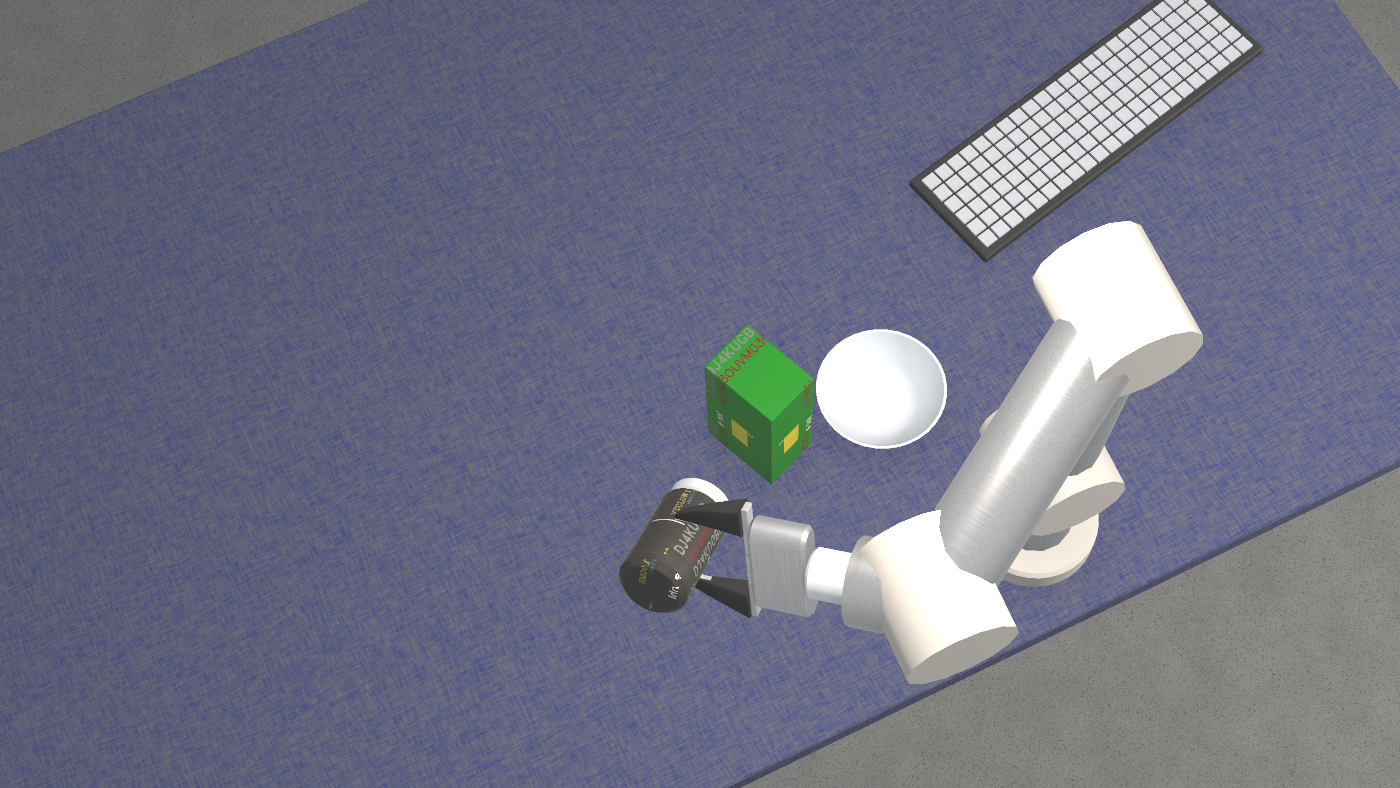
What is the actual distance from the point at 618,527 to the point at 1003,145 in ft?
2.067

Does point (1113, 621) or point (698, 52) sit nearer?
point (698, 52)

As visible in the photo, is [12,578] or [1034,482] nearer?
[1034,482]

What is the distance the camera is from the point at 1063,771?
2859 mm

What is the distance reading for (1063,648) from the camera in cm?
292.7

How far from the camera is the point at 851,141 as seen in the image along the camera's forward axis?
249.3cm

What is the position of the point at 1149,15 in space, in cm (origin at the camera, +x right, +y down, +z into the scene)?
(52.9, -44.5, 253.2)

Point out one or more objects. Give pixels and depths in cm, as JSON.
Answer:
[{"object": "bowl", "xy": [881, 389], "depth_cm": 236.0}, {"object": "jar", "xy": [671, 550], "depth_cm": 186.7}]

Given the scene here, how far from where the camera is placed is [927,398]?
2.342 m

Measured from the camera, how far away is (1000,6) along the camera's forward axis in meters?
2.563

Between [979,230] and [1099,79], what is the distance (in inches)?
9.74

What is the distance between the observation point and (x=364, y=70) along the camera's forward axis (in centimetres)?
255.2

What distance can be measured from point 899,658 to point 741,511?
18.4cm

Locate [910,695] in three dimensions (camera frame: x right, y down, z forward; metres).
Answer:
(0.217, 0.311, 2.223)

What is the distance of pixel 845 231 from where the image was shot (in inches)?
96.29

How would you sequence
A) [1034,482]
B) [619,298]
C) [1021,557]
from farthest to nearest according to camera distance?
[619,298], [1021,557], [1034,482]

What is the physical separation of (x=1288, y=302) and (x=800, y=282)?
542mm

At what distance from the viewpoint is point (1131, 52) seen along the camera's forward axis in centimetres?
251.2
